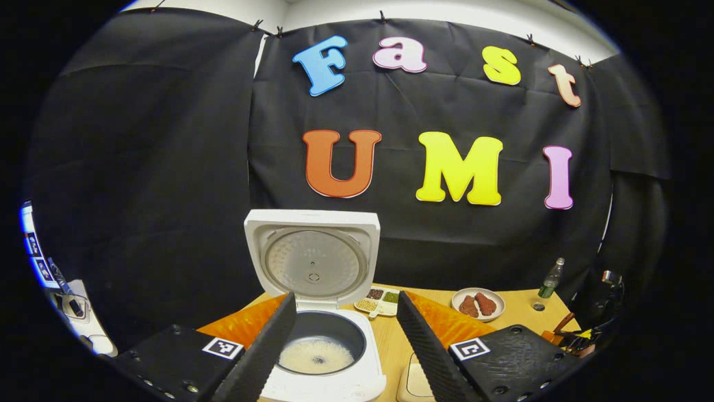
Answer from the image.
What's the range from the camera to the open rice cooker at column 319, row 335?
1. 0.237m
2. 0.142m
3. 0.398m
3. 0.398m

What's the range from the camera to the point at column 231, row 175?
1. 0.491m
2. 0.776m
2. 0.776m

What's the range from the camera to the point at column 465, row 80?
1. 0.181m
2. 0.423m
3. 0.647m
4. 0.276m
3. 0.647m

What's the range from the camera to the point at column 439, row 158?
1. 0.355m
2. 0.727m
2. 0.727m

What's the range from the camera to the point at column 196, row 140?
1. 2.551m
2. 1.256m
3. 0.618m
3. 0.618m

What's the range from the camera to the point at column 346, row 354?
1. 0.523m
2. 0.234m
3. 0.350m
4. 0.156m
3. 0.350m

